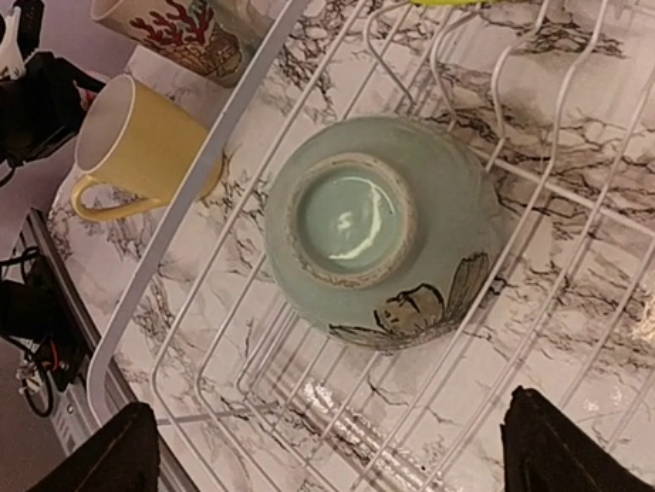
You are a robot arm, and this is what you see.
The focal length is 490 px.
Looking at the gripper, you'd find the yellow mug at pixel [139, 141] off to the left in this shot.
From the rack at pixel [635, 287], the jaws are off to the left as seen in the photo.
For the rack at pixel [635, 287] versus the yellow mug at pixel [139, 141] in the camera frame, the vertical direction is down.
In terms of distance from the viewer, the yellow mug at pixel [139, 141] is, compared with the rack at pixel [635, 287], farther.
